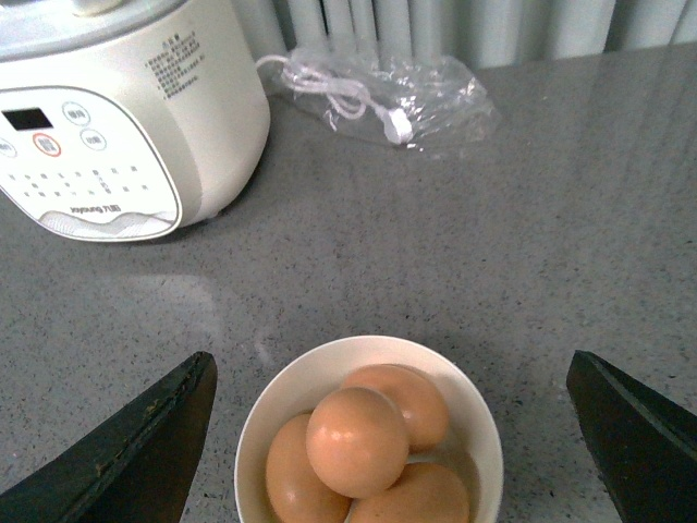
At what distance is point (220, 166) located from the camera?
34.4 cm

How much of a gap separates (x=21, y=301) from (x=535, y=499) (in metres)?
0.407

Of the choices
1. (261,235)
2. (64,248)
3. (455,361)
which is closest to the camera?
(455,361)

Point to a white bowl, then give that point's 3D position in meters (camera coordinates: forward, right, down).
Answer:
[284,396], at (0.220, -0.033, 0.065)

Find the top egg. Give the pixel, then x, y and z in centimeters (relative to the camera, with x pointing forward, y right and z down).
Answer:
[355,439], at (16.0, 0.2, 6.4)

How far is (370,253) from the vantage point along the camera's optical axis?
1.092ft

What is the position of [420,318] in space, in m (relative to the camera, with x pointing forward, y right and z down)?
(0.284, 0.047, 0.034)

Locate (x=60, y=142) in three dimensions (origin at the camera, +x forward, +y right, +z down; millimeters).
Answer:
(290, -195, -84)

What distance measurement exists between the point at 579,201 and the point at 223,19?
0.312m

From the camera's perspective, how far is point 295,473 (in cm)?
19.1

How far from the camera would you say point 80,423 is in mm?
274

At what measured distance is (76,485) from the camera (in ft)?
0.198

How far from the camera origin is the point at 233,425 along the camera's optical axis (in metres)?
0.255

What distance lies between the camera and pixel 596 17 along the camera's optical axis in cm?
47.1

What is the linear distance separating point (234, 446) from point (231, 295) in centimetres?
11.6

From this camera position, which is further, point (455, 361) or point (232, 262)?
point (232, 262)

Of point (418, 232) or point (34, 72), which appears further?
point (418, 232)

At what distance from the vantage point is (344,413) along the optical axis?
16.2cm

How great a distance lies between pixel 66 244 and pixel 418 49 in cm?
42.7
